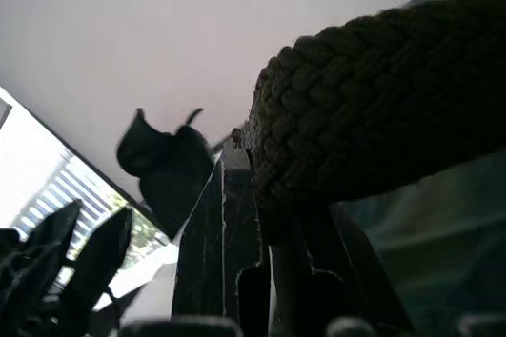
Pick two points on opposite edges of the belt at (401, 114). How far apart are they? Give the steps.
Real size: about 3.1 cm
Edge pixels: (379, 13), (416, 179)
Size in pixels = sqrt((416 - 379)^2 + (179 - 13)^2) = 170 px
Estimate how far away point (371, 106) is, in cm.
6.2
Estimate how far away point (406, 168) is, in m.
0.066
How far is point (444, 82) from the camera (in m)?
0.061
